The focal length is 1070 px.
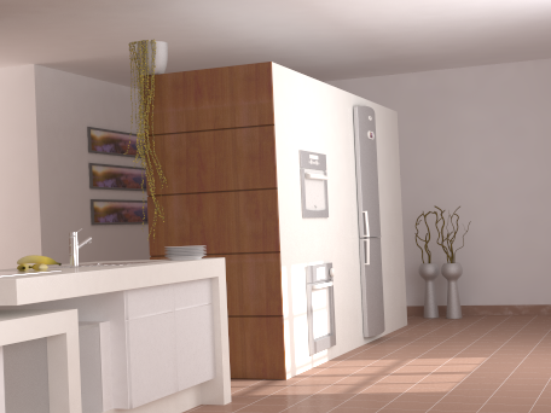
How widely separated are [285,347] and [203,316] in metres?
1.20

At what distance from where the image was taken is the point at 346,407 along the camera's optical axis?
5663mm

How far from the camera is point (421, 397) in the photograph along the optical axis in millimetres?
5923

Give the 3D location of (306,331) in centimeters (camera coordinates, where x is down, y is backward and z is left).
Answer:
(83, -721, -20)

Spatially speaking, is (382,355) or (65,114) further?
(65,114)

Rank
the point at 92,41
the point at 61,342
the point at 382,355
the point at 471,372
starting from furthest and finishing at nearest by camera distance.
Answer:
the point at 92,41 > the point at 382,355 > the point at 471,372 > the point at 61,342

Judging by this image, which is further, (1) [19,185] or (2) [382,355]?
(1) [19,185]

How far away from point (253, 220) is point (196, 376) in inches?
58.8

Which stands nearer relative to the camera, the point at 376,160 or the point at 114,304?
the point at 114,304

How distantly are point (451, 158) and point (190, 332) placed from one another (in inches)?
242

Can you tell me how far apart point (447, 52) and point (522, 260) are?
2282 mm

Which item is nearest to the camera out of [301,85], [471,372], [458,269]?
[471,372]

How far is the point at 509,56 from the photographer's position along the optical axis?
415 inches

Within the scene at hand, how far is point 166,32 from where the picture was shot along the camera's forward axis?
26.9 ft

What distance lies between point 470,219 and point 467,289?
27.8 inches

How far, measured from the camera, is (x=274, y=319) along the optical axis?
6.77 metres

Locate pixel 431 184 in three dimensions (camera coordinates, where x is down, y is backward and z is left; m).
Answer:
(-0.23, -11.22, -1.58)

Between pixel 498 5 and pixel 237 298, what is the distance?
9.83 ft

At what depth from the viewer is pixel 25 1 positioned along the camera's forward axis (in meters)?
6.85

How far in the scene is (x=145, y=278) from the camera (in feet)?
16.3

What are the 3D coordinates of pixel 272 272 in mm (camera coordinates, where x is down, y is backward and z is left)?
(413, -6772, 23)

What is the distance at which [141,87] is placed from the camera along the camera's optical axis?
701 cm

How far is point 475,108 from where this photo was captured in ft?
36.4
